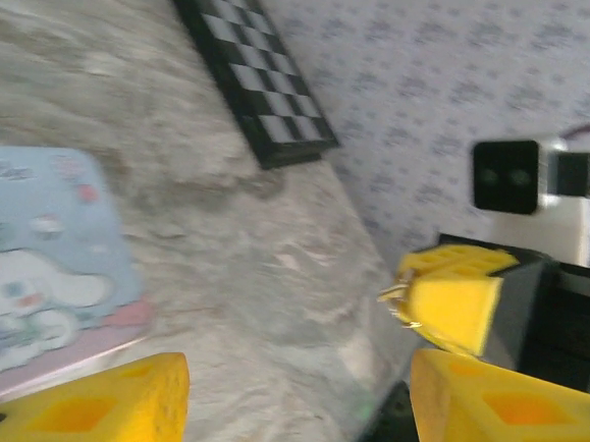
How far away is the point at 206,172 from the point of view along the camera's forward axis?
17.70 inches

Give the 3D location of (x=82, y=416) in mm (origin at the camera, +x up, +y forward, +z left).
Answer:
(-33, 66, 36)

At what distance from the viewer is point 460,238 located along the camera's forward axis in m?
0.244

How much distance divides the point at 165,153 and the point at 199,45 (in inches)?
8.13

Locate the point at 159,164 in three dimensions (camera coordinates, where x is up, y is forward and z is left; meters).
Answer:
(0.057, 0.403, 0.137)

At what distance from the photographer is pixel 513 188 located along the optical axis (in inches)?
8.48

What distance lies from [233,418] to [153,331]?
0.332 ft

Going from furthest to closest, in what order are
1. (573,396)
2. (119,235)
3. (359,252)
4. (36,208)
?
(359,252) > (119,235) > (36,208) > (573,396)

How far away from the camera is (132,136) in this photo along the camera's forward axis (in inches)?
15.54

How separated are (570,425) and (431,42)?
695 millimetres

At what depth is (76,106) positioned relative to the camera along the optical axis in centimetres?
36.2

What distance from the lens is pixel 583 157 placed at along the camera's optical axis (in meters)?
0.199

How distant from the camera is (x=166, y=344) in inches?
12.65

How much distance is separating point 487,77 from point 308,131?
0.966 ft

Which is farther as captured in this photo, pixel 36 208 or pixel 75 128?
pixel 75 128

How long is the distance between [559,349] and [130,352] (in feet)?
0.902

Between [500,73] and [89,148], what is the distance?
580 mm

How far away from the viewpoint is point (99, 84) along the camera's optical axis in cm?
39.3

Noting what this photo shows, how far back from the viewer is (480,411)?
0.062 m

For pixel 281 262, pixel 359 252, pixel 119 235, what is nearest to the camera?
pixel 119 235

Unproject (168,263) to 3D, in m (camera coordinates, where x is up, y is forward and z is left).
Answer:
(-0.038, 0.358, 0.114)

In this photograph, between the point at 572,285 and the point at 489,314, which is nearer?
the point at 489,314

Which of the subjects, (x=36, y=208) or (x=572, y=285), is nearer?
(x=572, y=285)
